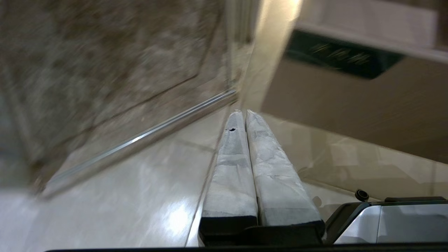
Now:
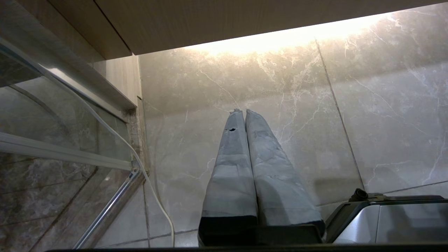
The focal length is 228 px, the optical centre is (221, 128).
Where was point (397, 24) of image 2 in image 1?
hidden
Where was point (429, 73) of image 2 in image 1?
out of view
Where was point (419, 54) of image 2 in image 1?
out of view
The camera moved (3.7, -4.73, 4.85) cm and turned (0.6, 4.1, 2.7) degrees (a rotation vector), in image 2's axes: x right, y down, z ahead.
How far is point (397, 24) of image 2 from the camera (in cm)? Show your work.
Match in image 1: hidden, so can't triangulate
Depth by eye ≈ 69.1 cm
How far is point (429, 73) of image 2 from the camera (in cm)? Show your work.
Match in image 1: out of view, so can't triangulate
Depth by eye ≈ 65.5 cm
